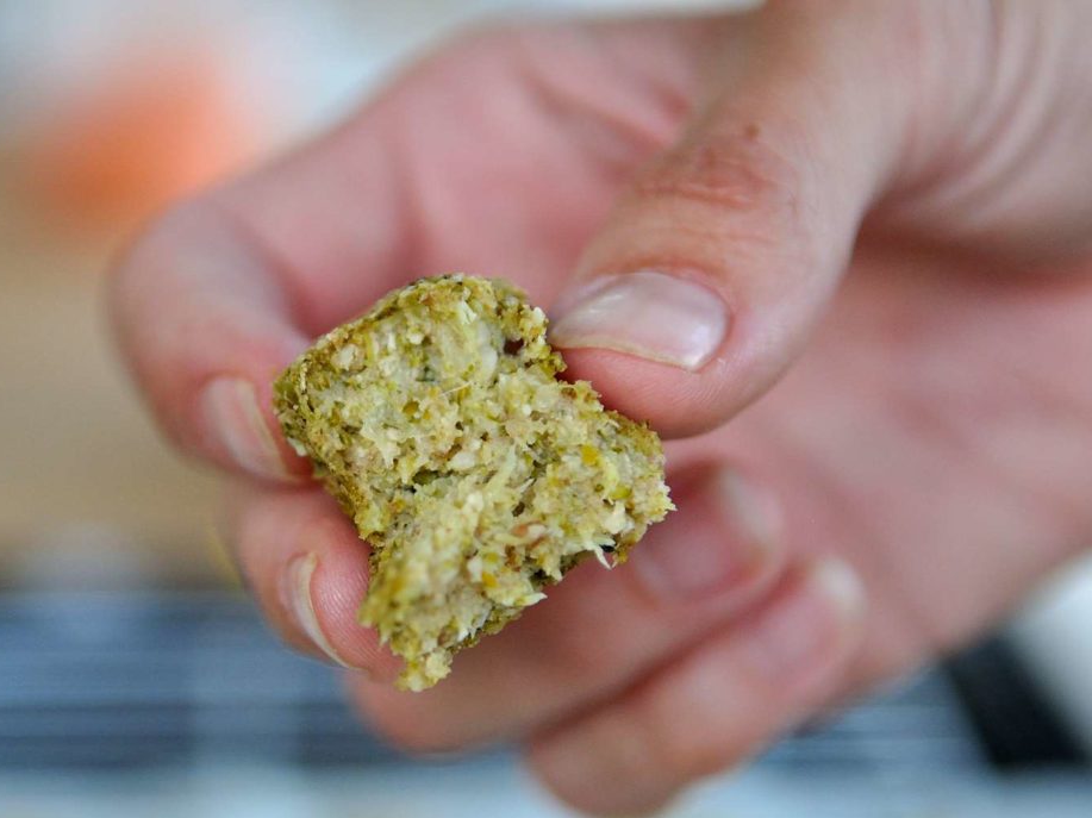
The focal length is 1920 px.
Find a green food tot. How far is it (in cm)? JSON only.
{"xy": [466, 461], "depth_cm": 16.7}
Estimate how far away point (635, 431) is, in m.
0.170
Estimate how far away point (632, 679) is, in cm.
23.4
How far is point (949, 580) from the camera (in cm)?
25.0
